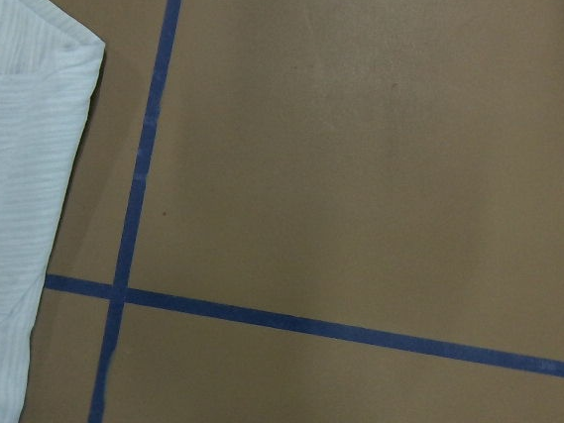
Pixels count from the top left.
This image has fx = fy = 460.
What's the camera's distance to the point at 66,205 (millimetres)?

308mm

Estimate how far the point at 109,244 lies from the point at 497,344 in the physical scene. In millimetres, please.

259mm

Based on this photo, what's the distance between the point at 214,348 and the point at 332,66 (millimetres)?

200mm

What distance is the point at 332,66 from the camera at (millimetres)?

304mm

Could you estimate how far the point at 410,228 is from the camera (millimetres)?

295mm

